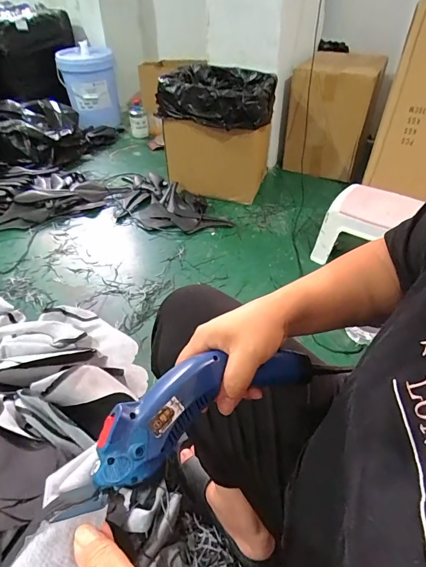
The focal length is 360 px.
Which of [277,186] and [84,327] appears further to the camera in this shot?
[277,186]

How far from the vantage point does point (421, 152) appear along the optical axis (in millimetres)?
1254

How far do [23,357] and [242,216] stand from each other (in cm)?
89.7

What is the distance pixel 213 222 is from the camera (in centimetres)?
136.7

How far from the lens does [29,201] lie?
1.361 m

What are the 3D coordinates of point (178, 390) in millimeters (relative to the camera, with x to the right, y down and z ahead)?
(-27, 84, 281)

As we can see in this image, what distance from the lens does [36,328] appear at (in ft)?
2.970

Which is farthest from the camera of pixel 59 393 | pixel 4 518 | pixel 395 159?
pixel 395 159

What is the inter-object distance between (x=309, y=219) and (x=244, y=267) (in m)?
0.382

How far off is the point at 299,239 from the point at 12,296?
0.953 meters

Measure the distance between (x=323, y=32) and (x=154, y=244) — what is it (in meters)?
1.235

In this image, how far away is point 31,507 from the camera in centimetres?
51.7

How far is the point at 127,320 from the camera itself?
1.014 m

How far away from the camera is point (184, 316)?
0.515 m

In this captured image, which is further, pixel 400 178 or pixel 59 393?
pixel 400 178

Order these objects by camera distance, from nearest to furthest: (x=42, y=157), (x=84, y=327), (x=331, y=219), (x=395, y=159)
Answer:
(x=84, y=327) < (x=331, y=219) < (x=395, y=159) < (x=42, y=157)

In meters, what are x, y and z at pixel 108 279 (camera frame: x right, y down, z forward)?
(-0.334, -0.011, 1.148)

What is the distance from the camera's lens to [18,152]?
5.393 ft

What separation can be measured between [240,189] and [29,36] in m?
1.540

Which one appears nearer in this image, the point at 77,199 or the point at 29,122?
the point at 77,199

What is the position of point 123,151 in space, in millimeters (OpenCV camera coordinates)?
(-463, -687, 1868)

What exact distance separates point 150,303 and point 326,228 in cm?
58.3

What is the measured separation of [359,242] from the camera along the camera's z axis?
4.000 ft
